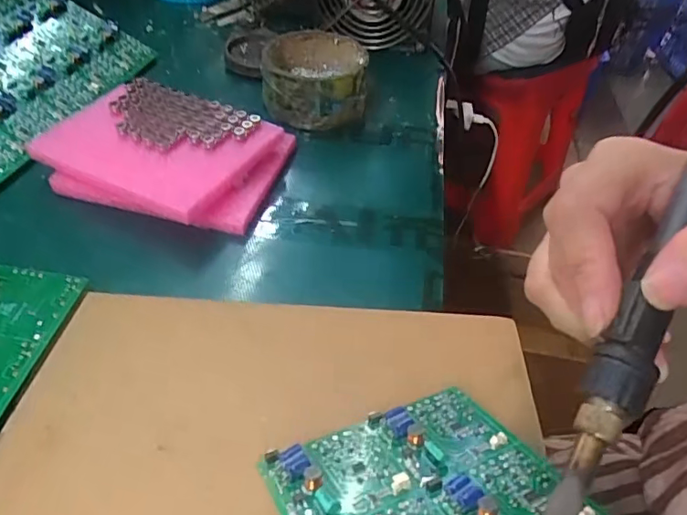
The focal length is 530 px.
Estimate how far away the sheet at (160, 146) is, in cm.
36.8
